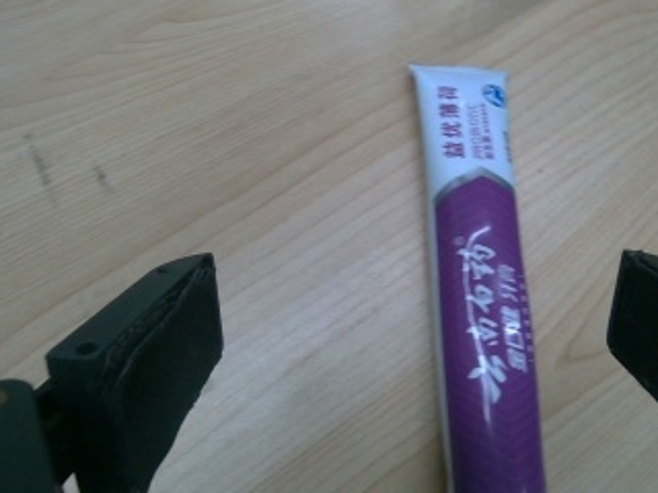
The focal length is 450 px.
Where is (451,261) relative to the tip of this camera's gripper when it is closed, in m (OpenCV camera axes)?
(0.024, -0.001, 0.045)

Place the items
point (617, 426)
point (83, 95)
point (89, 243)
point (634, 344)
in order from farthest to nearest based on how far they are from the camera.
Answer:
1. point (83, 95)
2. point (89, 243)
3. point (617, 426)
4. point (634, 344)

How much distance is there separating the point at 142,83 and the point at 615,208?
220mm

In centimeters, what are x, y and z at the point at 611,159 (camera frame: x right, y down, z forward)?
(12.6, -3.9, 18.7)

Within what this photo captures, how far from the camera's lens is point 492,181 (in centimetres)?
16.6

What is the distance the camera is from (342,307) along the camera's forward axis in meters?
0.17

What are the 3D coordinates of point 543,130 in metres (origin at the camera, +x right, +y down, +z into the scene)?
(0.097, -0.053, 0.194)

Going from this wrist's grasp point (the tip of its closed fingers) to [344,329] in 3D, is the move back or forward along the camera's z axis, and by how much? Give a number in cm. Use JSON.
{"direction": "forward", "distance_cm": 5.8}

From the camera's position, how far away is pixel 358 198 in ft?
0.61

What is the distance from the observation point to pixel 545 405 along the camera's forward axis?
0.15 metres

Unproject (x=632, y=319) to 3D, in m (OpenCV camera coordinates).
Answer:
(0.061, 0.015, 0.084)

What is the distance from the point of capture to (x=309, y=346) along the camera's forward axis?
0.550 feet

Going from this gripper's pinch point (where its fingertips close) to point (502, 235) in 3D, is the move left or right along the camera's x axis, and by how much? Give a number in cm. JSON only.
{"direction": "right", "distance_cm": 4.3}

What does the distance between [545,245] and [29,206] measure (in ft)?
0.70

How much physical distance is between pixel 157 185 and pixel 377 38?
0.12m

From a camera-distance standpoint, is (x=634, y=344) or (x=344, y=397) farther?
(x=344, y=397)

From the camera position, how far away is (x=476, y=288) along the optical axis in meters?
0.15

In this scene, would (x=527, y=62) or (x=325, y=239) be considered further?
(x=527, y=62)

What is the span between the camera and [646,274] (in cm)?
7.9

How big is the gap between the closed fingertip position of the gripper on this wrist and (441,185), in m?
0.07

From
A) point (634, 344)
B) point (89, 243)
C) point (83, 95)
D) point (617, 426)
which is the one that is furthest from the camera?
point (83, 95)

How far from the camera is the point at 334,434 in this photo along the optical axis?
156 mm

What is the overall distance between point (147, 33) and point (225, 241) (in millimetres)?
120

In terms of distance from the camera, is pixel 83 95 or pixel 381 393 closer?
pixel 381 393

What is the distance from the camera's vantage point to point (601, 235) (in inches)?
6.89

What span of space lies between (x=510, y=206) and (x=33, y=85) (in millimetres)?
221

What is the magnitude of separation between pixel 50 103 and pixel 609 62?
0.27 m
